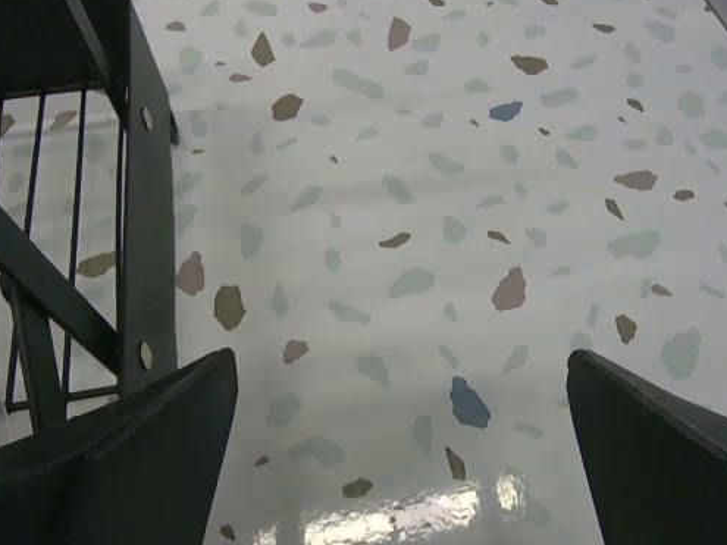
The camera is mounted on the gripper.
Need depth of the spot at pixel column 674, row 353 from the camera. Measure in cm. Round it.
22

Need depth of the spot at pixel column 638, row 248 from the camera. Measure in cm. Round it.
25

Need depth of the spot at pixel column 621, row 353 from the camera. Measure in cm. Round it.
22

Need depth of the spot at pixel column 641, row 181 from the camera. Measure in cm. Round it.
27

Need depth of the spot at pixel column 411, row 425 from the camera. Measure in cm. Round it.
21

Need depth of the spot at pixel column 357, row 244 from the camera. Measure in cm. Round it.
25

